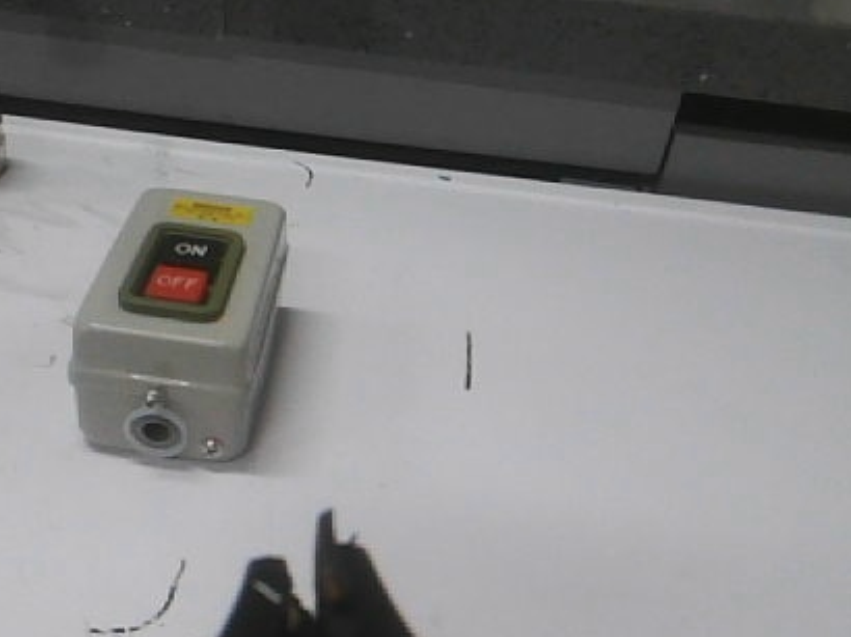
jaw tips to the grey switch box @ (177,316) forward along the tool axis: 20.2 cm.
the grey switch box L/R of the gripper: Left.
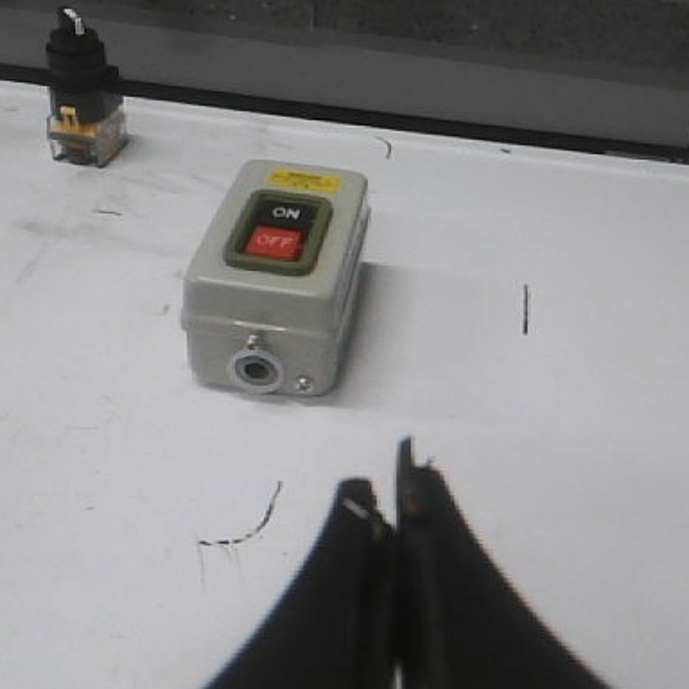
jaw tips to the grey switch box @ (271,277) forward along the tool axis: 19.9 cm.
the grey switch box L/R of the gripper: Left.
